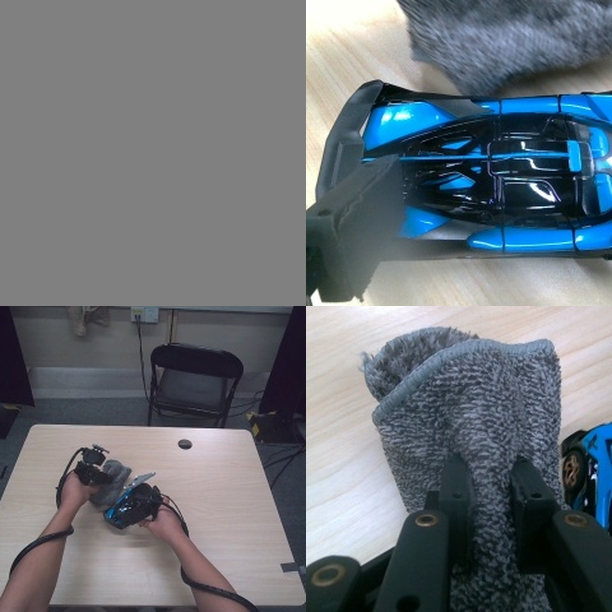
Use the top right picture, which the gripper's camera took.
Report the point-to-point distance between the blue toy car at (505, 173) and the point at (403, 214). Report lengths in inches. Format: JSON
Answer: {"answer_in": 1.4}
From where this photo was taken, how far away is the blue toy car at (505, 173) (inches)? Format: JSON
Answer: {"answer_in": 3.7}
How far off is the point at (505, 26) from the point at (464, 97) (inches)? Format: JSON
Answer: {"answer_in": 1.5}
Guess how far the point at (464, 97) is from the lens. Report lengths in inches. Format: JSON
Answer: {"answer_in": 4.6}
Distance of the point at (531, 79) from the lens (inches)? Format: JSON
Answer: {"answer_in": 5.7}
Tell me how far into the scene the point at (317, 193) sits, measured from the camera. Report lengths in inches. Format: JSON
Answer: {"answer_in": 3.6}
